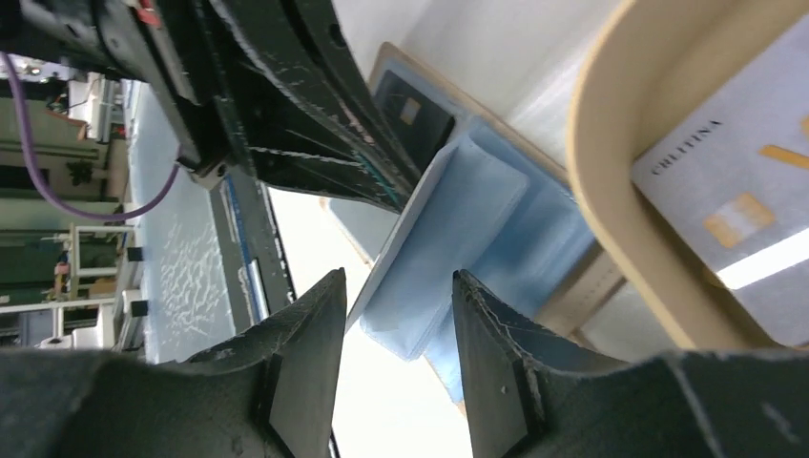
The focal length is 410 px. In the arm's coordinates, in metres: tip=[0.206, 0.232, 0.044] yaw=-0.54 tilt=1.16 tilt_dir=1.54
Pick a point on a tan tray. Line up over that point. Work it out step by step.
Tan tray: at (675, 45)
Where the gripper would land: (433, 274)
Error right in the picture ≈ 0.084 m
Error up in the picture ≈ 0.061 m
Picture right, in the arm's axes = (cos(yaw), sin(yaw)) = (cos(-0.54), sin(-0.54)) = (0.858, -0.514)
Picture up, in the arm's axes = (-sin(yaw), cos(yaw)) = (0.514, 0.858)
Move = error right · picture right + error up · picture up = 0.084 · (0.858, -0.514) + 0.061 · (0.514, 0.858) = (0.103, 0.009) m
Target = tip + move = (0.206, 0.232) + (0.103, 0.009) = (0.309, 0.241) m
Length of the move = √(0.103² + 0.009²) = 0.103 m
Lined up before moving (within 0.02 m)? 0.103 ≥ 0.02, so no
